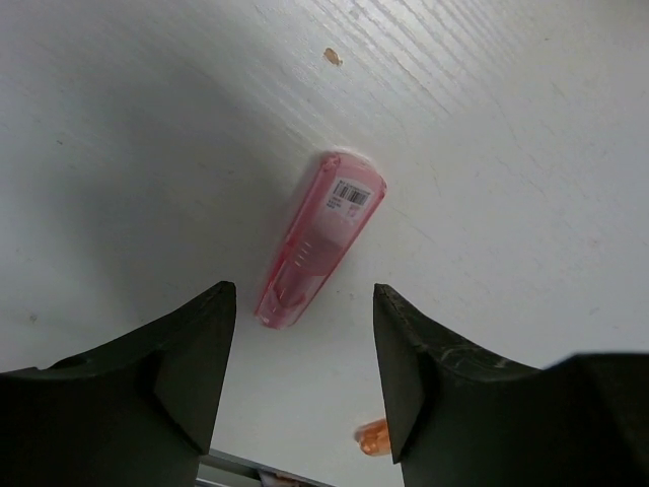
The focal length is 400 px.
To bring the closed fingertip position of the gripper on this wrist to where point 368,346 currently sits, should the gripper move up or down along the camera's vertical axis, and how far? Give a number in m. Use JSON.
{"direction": "down", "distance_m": 0.036}

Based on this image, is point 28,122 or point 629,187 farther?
point 629,187

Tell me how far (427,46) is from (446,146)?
39 millimetres

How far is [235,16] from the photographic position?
0.126 m

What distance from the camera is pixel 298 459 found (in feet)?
0.843

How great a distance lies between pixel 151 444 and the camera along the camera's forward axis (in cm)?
7.7

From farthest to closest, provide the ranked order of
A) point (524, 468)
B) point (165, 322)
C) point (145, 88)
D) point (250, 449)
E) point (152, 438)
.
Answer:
point (250, 449), point (145, 88), point (165, 322), point (152, 438), point (524, 468)

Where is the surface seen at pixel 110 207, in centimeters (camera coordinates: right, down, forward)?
(-8.0, -1.5, 15.3)

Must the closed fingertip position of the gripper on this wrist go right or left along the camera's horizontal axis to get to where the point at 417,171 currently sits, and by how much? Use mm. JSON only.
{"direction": "right", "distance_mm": 46}

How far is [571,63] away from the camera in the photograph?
147 millimetres

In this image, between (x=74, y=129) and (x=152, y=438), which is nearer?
(x=152, y=438)

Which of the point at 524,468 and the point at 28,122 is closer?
the point at 524,468

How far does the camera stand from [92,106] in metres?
0.134

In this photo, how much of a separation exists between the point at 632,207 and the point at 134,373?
0.220 metres

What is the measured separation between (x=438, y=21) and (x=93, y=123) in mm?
123

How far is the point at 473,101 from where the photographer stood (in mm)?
150

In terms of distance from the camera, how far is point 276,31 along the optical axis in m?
0.129

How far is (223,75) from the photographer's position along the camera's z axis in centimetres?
13.4

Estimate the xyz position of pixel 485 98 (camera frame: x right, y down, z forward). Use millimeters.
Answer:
(64, -56, 150)

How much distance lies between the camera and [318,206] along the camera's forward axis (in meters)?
0.153

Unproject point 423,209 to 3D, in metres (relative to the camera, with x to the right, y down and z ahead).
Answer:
(0.046, -0.016, 0.172)

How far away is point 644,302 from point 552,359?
59mm

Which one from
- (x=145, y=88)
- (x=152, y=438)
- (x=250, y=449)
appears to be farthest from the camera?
(x=250, y=449)

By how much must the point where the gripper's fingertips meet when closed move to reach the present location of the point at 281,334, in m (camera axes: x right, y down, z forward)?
(-0.012, 0.027, 0.049)

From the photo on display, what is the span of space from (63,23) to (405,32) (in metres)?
0.109

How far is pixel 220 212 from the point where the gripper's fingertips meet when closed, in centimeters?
4.7

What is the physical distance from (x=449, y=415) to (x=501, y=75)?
132 mm
